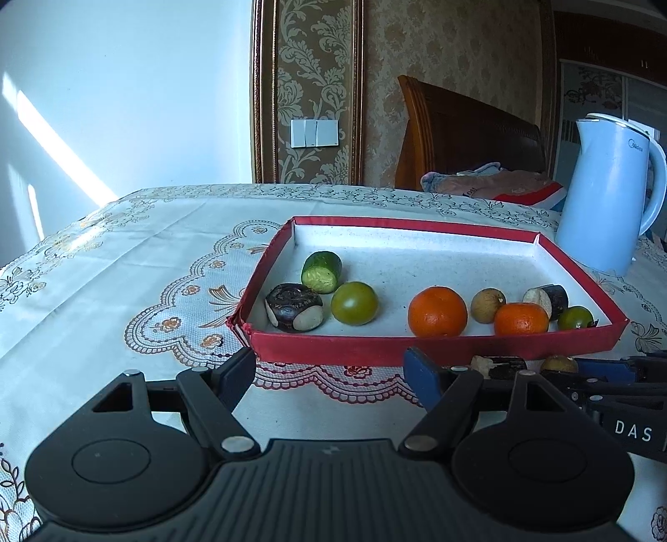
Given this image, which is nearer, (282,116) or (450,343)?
(450,343)

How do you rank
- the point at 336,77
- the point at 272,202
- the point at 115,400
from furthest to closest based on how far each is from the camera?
1. the point at 336,77
2. the point at 272,202
3. the point at 115,400

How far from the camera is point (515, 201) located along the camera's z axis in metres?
1.069

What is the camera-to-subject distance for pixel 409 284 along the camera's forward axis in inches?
11.48

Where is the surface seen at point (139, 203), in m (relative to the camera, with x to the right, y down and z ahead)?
(-0.386, -0.150, 0.537)

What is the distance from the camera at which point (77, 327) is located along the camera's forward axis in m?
0.211

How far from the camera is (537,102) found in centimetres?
193.2

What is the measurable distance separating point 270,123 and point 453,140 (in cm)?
86.2

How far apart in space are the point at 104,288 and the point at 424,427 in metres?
0.334

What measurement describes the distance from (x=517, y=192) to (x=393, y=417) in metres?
1.383

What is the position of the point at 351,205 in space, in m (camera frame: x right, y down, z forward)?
(0.035, -0.119, 0.505)

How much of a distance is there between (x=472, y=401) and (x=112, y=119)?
37.61 inches

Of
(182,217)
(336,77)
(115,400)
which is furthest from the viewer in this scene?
(336,77)

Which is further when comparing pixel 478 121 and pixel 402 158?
pixel 478 121

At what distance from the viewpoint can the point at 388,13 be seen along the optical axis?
0.909m

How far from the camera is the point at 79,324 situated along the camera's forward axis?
0.216 m

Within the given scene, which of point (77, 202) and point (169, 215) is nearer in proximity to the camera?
point (169, 215)

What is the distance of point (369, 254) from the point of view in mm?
340

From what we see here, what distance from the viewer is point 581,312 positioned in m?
0.195

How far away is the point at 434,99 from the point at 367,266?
1.192 metres

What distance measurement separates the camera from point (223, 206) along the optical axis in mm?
503

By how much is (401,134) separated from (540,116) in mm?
1931

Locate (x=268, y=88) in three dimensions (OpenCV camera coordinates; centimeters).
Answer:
(-17.7, -54.6, 76.9)
